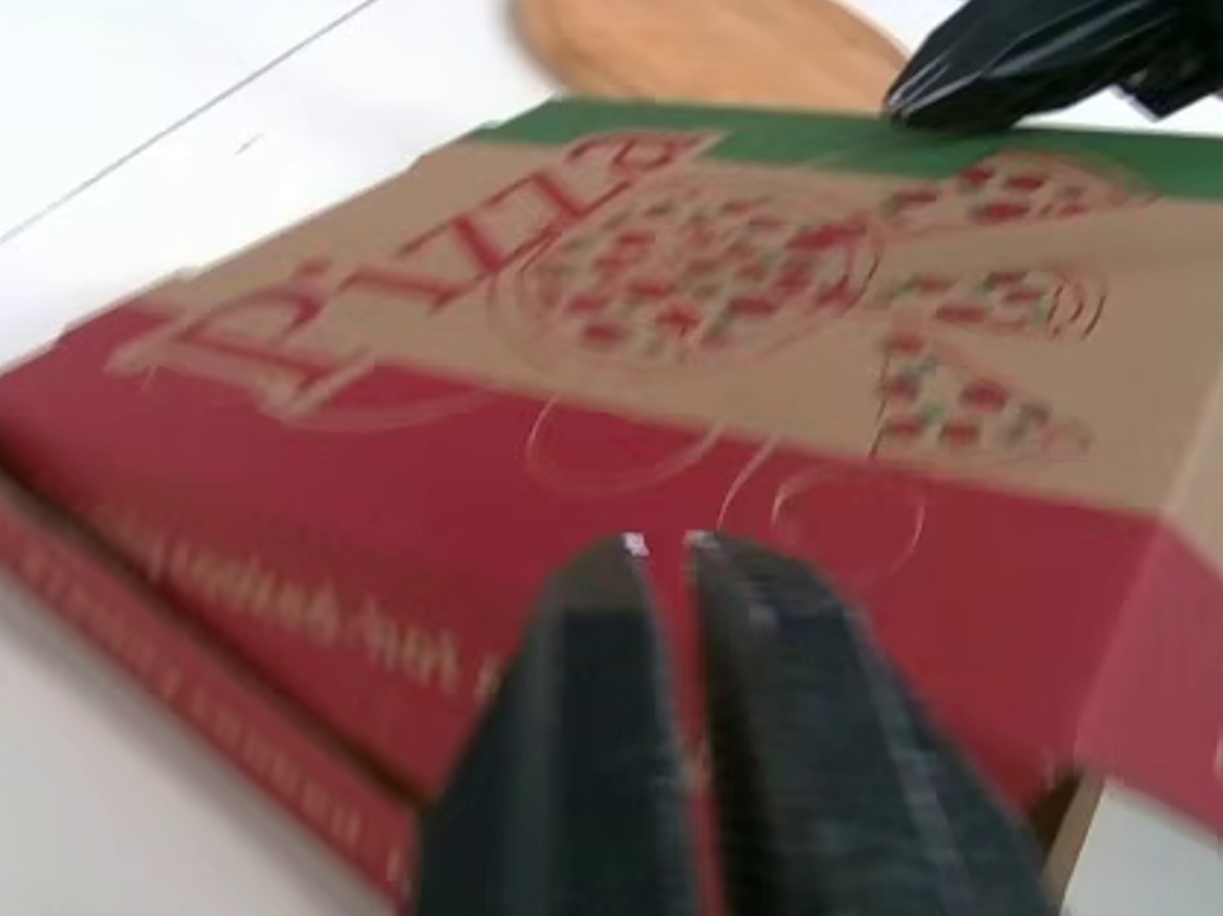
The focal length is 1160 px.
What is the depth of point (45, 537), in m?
0.223
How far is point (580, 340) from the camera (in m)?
0.213
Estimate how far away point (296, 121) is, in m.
0.406
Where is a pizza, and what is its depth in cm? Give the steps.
Position in the image: (694, 270)
Edge pixels: (506, 279), (874, 266)
Size in pixels = sqrt((874 - 506)^2 + (279 - 266)^2) = 368 px
Real size ≈ 7.4 cm
Depth = focal length * real size / size in pixels = 1160 * 7.4 / 368 = 23.3 cm
